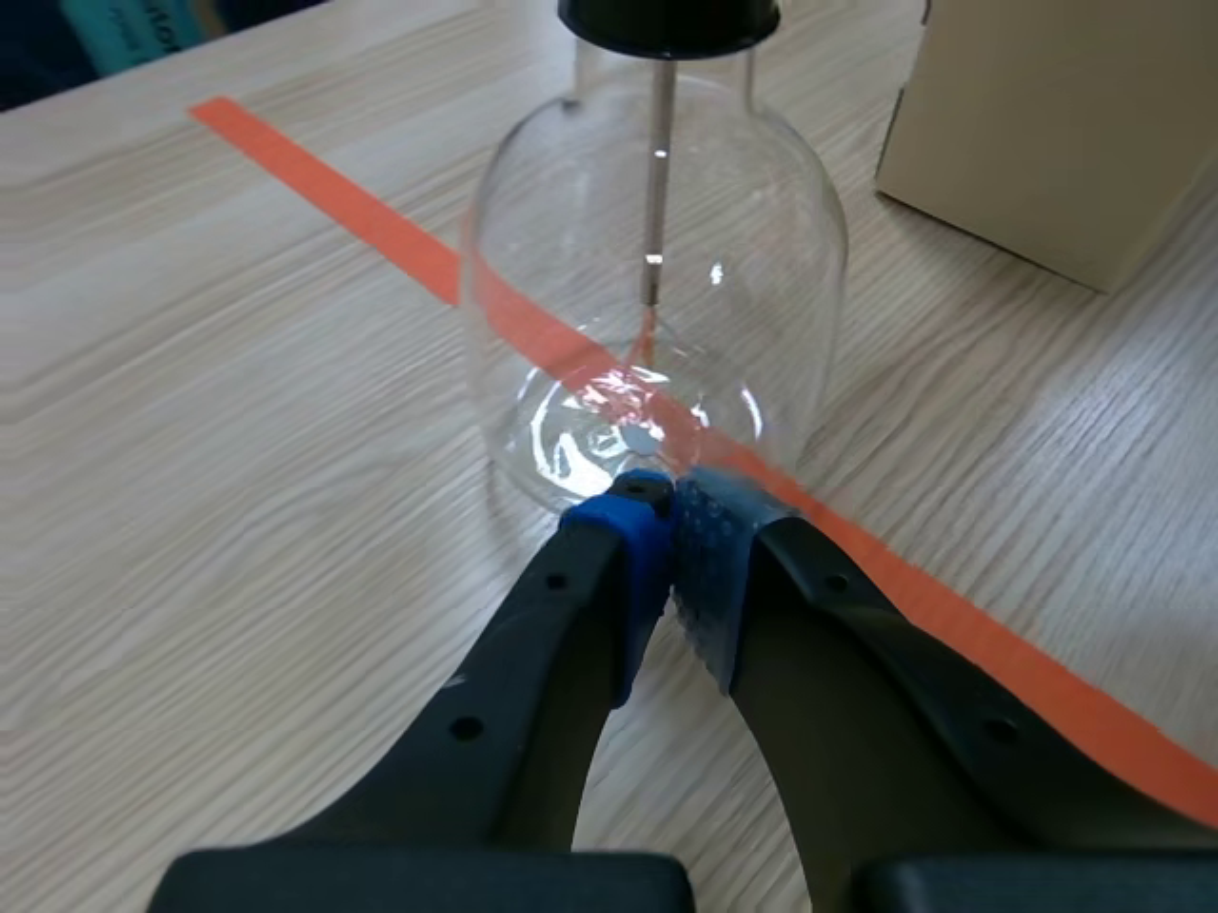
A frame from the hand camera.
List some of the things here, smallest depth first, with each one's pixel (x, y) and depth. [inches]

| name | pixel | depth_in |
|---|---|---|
| clear glass bottle | [655, 257] | 5.8 |
| orange tape strip | [1104, 729] | 6.6 |
| cardboard box | [1064, 135] | 9.4 |

